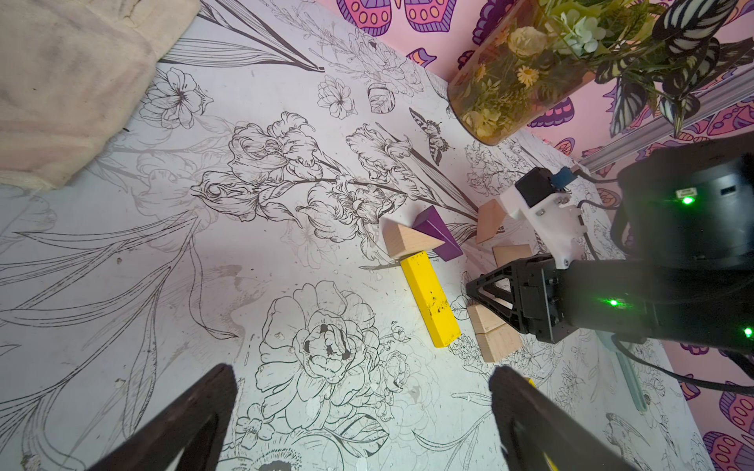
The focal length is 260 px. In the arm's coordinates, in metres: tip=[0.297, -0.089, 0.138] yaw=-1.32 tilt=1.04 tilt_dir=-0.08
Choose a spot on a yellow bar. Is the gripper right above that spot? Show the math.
Yellow bar: pixel (430, 298)
Going straight down, the gripper lands at: (280, 379)
Offset right in the picture ≈ 0.141 m
Offset up in the picture ≈ 0.069 m
Picture right, in the arm's axes = (cos(yaw), sin(yaw)) = (cos(-1.32), sin(-1.32)) = (0.248, -0.969)
Picture up, in the arm's axes = (-sin(yaw), cos(yaw)) = (0.969, 0.248)
Move = offset right × picture right + offset up × picture up = 0.141 × (0.248, -0.969) + 0.069 × (0.969, 0.248) = (0.102, -0.120) m
New position = tip + move = (0.297, -0.089) + (0.102, -0.120) = (0.399, -0.209) m
Distance to move = √(0.102² + (-0.120)²) = 0.157 m
Lined up (within 0.02 m)? 0.157 ≥ 0.02, so no
